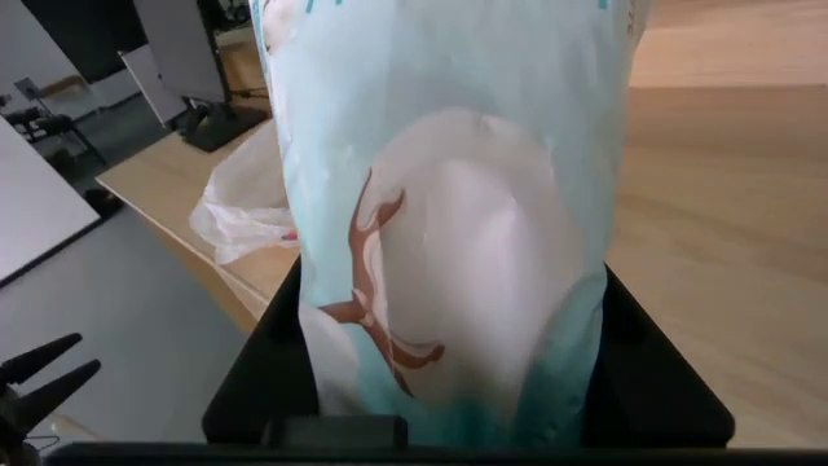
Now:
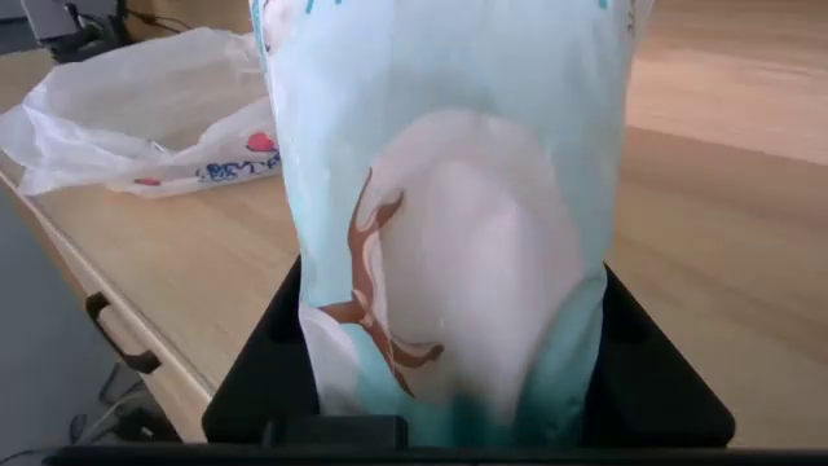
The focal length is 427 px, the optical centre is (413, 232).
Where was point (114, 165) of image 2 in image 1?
[271, 232]
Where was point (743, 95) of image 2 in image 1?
[789, 38]
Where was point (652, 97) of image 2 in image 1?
[697, 59]
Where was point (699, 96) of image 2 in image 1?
[743, 48]
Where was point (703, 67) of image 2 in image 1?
[740, 22]
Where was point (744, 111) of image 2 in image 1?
[794, 52]
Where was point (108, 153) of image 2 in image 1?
[264, 224]
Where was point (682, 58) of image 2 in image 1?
[717, 19]
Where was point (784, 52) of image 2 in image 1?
out of view
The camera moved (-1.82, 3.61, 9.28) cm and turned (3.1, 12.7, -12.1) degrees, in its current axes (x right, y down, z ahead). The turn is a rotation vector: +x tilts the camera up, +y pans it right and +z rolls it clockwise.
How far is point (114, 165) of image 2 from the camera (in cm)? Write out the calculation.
In image 1: (271, 232)
Lens distortion: small
Corrected for the turn = (271, 232) rotated by (-3.1, -12.7, 12.1) degrees = (157, 213)
Disparity in y = 213 − 165 = 48 px
Pixels from centre = 213 − 232 = -19 px
Depth = (focal length × move down − pixels from centre × move ahead) ÷ disparity = (427 × 3.61 − (-19) × 9.28) ÷ 48 = (1541.47 − (-176.32)) ÷ 48 = 1717.79 ÷ 48 = 35.8 cm
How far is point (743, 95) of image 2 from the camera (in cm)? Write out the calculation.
In image 1: (789, 38)
Lens distortion: small
Corrected for the turn = (789, 38) rotated by (-3.1, -12.7, 12.1) degrees = (666, 152)
Disparity in x = 666 − 743 = -77 px
Pixels from centre = 666 − 413 = 253 px
Depth = (focal length × move right − pixels from centre × move ahead) ÷ disparity = (427 × (-1.82) − 253 × 9.28) ÷ (-77) = (-777.14 − 2347.84) ÷ (-77) = -3124.98 ÷ (-77) = 40.6 cm
